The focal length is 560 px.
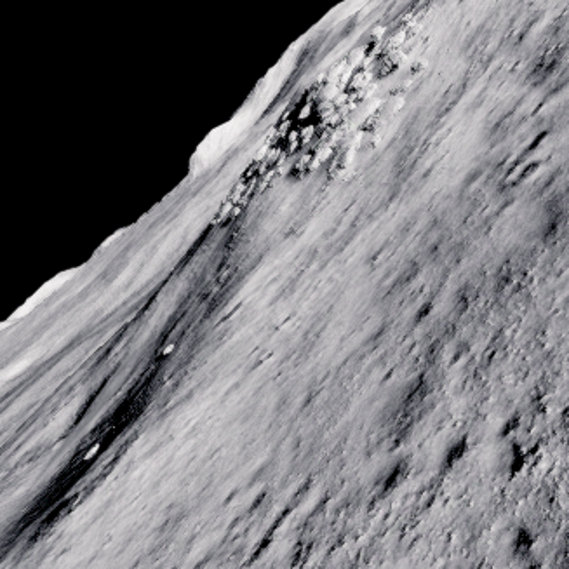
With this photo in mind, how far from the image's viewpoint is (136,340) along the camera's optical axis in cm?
3341

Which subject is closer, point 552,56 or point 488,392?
point 488,392

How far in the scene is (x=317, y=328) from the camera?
1530 centimetres

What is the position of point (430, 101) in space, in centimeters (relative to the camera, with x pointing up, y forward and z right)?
(640, 2109, 525)

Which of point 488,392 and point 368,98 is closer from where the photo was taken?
point 488,392

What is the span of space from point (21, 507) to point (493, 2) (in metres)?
27.4

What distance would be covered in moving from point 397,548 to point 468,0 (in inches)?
893

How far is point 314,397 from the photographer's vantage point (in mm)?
12789

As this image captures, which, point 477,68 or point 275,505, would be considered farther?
point 477,68

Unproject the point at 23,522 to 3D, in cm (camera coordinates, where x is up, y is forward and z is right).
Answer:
(-908, 2001, -990)

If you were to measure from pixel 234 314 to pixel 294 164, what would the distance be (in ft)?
34.4

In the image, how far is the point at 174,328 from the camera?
88.4 feet

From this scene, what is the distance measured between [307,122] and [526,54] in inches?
547

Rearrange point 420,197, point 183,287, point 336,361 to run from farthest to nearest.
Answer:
point 183,287 → point 420,197 → point 336,361

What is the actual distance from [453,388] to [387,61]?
20.4 m

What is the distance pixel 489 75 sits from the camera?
61.4 feet

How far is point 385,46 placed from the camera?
90.9 ft

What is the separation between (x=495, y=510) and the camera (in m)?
7.36

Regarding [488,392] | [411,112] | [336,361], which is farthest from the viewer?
[411,112]

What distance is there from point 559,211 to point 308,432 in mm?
6814

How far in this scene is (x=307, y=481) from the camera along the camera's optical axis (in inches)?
418

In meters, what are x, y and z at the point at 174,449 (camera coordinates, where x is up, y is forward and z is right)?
(-4.81, 15.52, -3.16)

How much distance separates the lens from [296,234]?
22411 mm
